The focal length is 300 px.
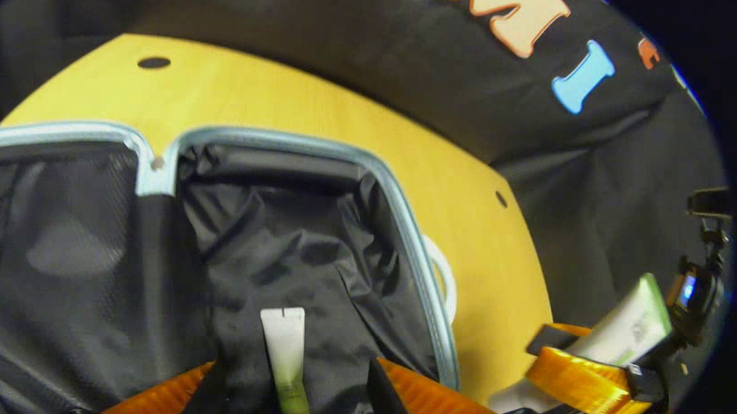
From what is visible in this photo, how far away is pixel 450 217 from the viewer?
0.521 metres

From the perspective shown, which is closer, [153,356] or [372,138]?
[153,356]

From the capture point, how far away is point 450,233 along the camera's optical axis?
0.493 meters

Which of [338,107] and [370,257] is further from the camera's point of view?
[338,107]

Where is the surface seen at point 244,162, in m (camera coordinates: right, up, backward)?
(-0.110, 0.049, -0.243)

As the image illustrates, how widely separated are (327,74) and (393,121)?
0.583ft

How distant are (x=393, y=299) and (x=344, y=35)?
49.2 cm

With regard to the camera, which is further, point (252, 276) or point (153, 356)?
point (252, 276)

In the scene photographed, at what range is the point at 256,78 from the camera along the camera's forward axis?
44.1 centimetres

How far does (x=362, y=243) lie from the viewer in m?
0.324

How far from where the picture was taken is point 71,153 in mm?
143

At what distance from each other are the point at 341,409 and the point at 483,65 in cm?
68.7

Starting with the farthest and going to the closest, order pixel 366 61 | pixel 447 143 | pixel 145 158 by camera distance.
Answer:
pixel 447 143, pixel 366 61, pixel 145 158

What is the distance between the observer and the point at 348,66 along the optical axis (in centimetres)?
51.1

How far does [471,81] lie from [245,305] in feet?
2.087

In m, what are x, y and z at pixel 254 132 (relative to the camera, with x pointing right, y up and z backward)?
(-0.099, 0.080, -0.241)

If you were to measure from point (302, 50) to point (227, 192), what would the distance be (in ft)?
1.260

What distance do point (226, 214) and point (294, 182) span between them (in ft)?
0.265

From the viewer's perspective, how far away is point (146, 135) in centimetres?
25.6

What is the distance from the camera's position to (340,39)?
0.450m

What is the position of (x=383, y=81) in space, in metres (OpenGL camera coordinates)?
(0.043, 0.295, -0.551)

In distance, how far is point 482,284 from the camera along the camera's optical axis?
0.482m

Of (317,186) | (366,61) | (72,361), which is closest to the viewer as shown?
(72,361)
